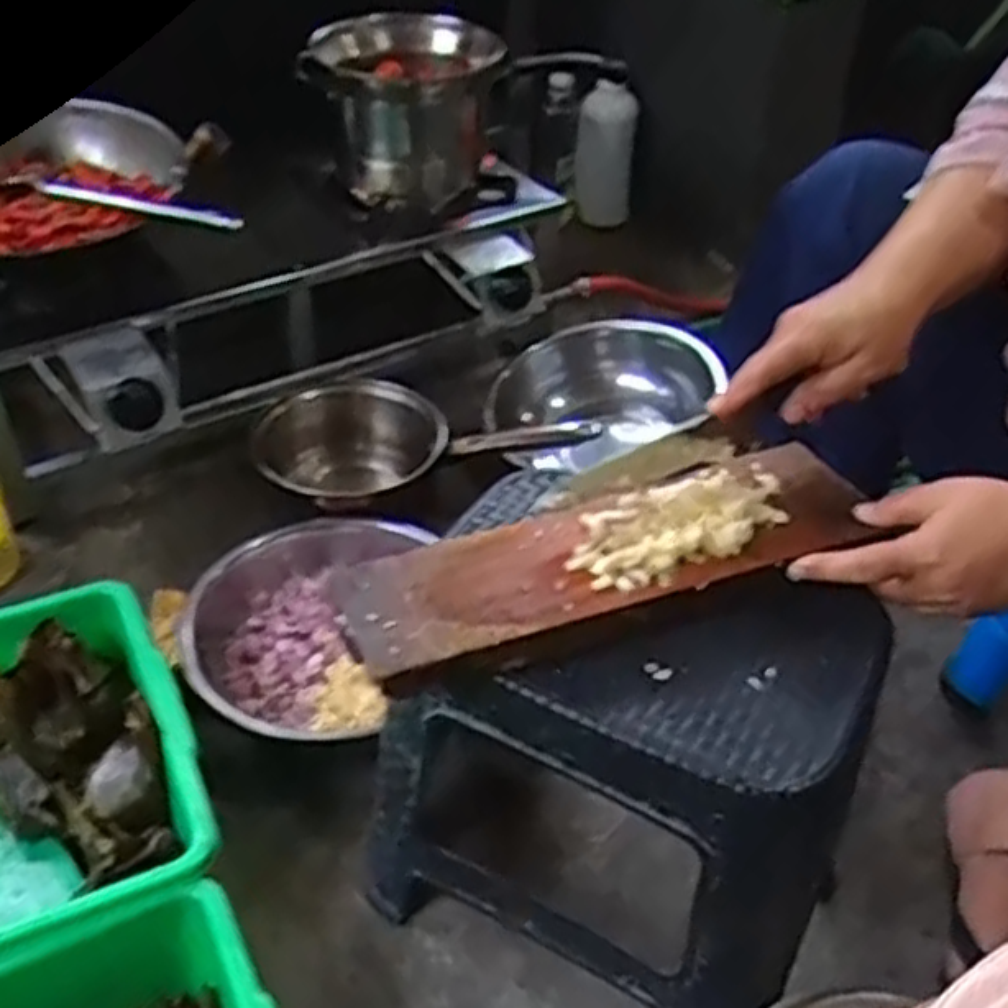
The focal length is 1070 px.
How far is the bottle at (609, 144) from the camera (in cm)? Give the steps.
Edges: (610, 80), (596, 228)
Real span ≈ 23.1 cm
Span in the image = √((610 - 596)² + (228 - 80)²) = 149 px
Depth = focal length × real span / span in the image = 1070 × 23.1 / 149 = 165.9 cm
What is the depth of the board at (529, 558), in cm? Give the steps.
Edges: (348, 641), (865, 495)
Real span ≈ 33.2 cm
Span in the image = √((865 - 348)² + (641 - 495)²) = 537 px
Depth = focal length × real span / span in the image = 1070 × 33.2 / 537 = 66.2 cm
